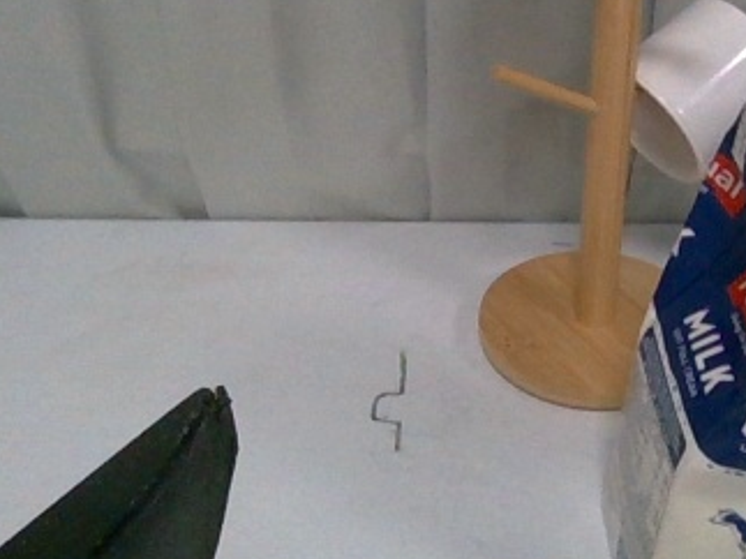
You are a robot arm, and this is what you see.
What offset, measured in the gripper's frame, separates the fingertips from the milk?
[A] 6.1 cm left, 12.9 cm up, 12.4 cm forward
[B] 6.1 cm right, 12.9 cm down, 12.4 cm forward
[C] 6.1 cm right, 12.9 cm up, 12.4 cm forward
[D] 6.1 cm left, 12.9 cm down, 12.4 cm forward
B
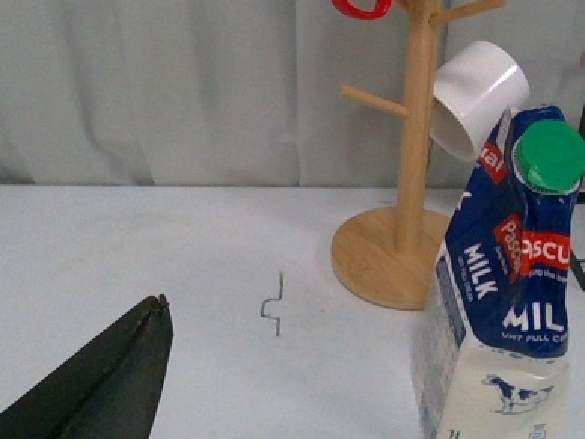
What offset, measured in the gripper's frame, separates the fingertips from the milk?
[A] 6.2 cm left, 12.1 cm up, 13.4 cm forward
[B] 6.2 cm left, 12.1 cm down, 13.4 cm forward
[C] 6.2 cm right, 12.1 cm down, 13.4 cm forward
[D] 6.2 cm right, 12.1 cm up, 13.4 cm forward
C
